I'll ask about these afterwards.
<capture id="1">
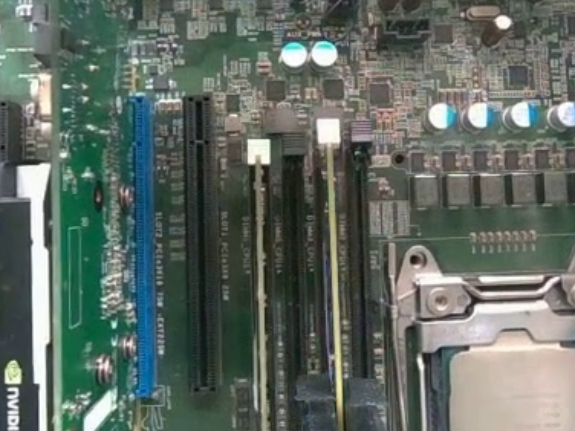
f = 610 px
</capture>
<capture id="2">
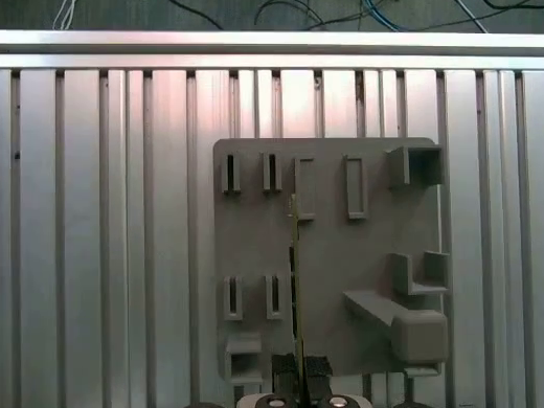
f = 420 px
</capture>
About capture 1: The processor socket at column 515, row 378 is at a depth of 18.8 cm.
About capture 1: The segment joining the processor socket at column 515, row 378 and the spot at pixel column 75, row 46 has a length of 15.6 cm.
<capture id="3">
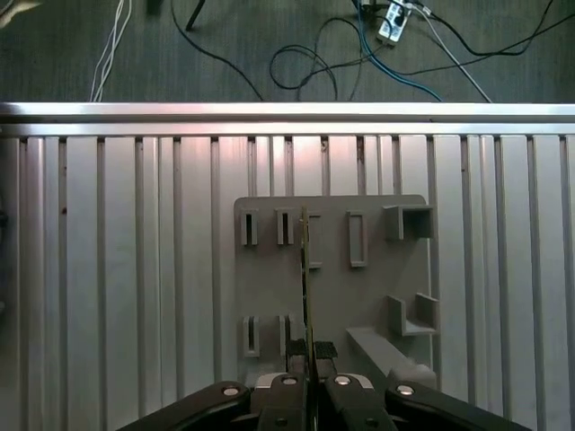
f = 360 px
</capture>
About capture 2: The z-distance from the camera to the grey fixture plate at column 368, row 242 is 37.9 cm.
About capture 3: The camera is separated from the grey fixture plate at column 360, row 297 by 37.7 cm.
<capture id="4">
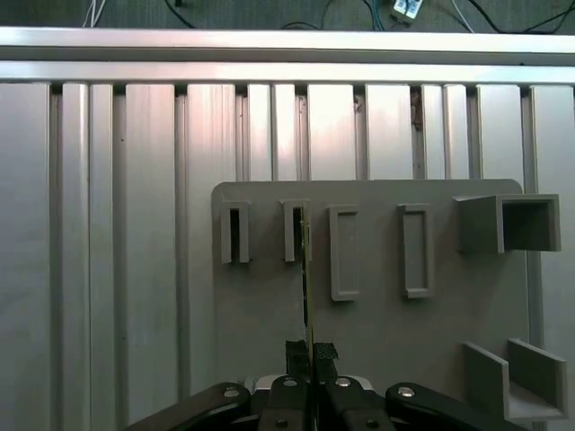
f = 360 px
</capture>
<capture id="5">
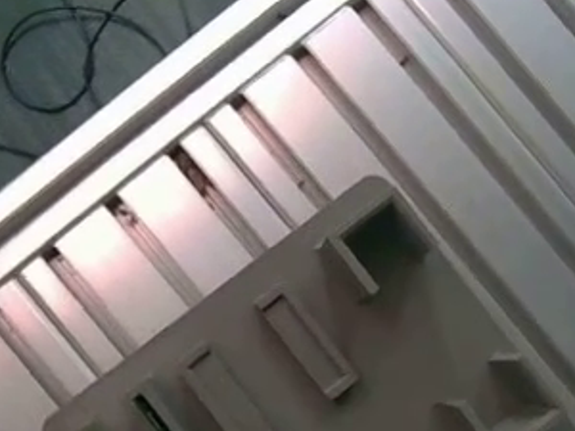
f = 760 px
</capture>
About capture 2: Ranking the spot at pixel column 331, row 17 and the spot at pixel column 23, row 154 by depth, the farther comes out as the spot at pixel column 331, row 17.
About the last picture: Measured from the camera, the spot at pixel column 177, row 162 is 38.7 cm away.
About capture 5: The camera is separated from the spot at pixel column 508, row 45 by 39.7 cm.
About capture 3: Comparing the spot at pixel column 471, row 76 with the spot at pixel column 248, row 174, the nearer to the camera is the spot at pixel column 248, row 174.
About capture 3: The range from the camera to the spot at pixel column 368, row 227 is 38.0 cm.
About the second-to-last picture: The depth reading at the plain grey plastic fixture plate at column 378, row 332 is 22.7 cm.
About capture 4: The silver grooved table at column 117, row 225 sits 22.8 cm from the camera.
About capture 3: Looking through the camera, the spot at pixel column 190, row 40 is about 121.0 cm away.
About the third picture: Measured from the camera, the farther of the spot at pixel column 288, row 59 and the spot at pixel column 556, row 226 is the spot at pixel column 288, row 59.
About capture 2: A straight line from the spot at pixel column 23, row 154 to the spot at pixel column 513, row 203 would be 46.0 cm long.
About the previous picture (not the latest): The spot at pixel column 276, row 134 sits 23.6 cm from the camera.
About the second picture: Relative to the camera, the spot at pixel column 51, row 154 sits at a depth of 37.5 cm.
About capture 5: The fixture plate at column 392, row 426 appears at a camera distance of 35.4 cm.
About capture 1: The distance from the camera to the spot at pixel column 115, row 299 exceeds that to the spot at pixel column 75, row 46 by 2.9 cm.
